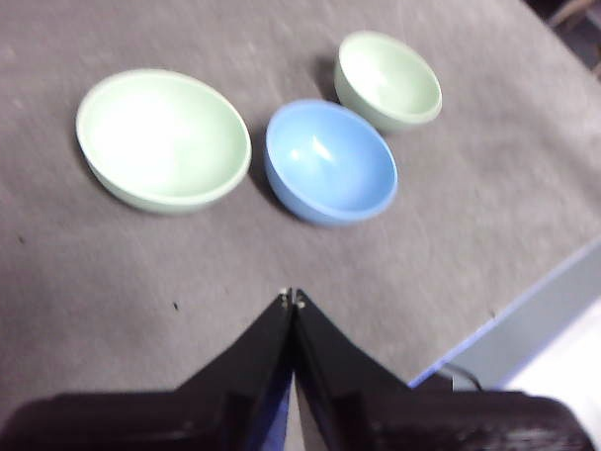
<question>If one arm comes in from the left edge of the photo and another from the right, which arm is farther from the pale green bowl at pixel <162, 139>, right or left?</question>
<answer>Right.</answer>
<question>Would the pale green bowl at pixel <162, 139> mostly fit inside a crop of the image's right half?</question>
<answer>No.</answer>
